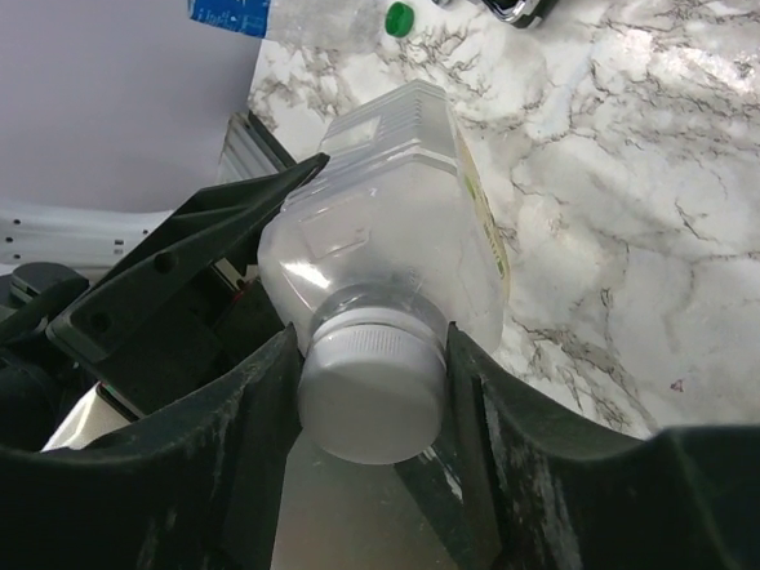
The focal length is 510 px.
Query: Moving the gripper left: does that take it away from the green cap at pixel (399, 18)? True or false?
Result: true
Query: In this gripper-camera shot, is the bottle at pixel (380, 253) positioned more than 4 cm from the fingertips, measured point to point? True or false?
Result: false
Query: is the white cap at pixel (370, 391) too far away for the fingertips if they can only reach 6 cm? True or false?
Result: false
